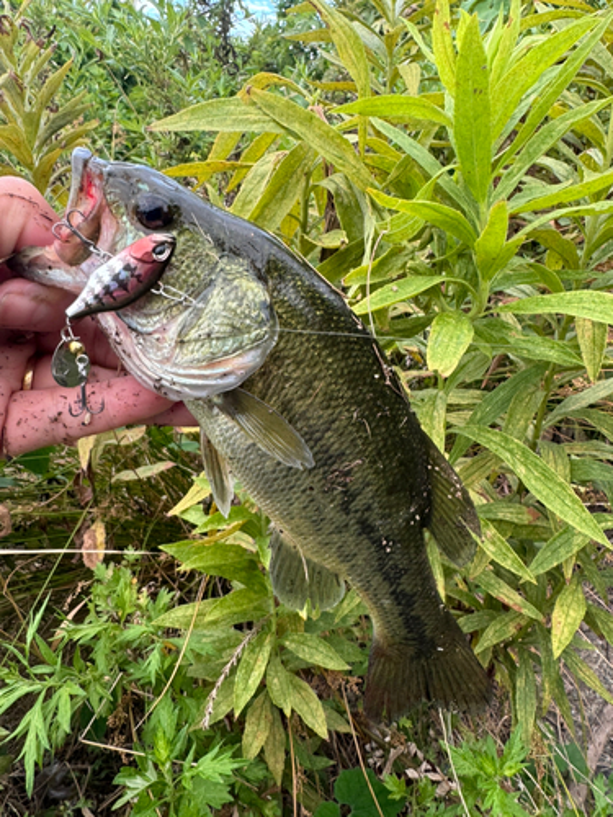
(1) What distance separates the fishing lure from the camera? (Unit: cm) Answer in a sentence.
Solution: I'd estimate 23.7 cm.
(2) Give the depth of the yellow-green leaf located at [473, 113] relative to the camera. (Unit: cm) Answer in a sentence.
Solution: The yellow-green leaf located at [473, 113] sits about 23.9 cm away.
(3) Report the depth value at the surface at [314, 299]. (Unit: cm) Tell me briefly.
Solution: Depth: 25.7 cm.
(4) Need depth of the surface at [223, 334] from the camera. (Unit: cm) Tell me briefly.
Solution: Estimated at 25.7 cm.
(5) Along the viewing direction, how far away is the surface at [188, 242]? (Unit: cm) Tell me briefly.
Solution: 25.6 cm.
